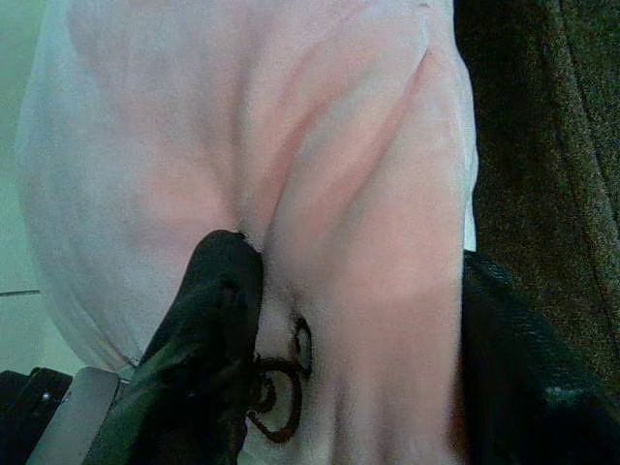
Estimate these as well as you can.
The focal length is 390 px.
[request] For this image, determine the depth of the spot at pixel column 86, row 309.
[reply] 14.5 cm.
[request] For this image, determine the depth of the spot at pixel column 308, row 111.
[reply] 8.8 cm.
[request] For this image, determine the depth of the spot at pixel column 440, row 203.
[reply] 6.9 cm.
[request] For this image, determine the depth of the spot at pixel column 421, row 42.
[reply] 8.4 cm.
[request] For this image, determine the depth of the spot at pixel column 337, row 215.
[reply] 7.4 cm.
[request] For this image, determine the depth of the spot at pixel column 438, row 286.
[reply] 6.3 cm.
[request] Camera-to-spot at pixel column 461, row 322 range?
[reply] 6.3 cm.
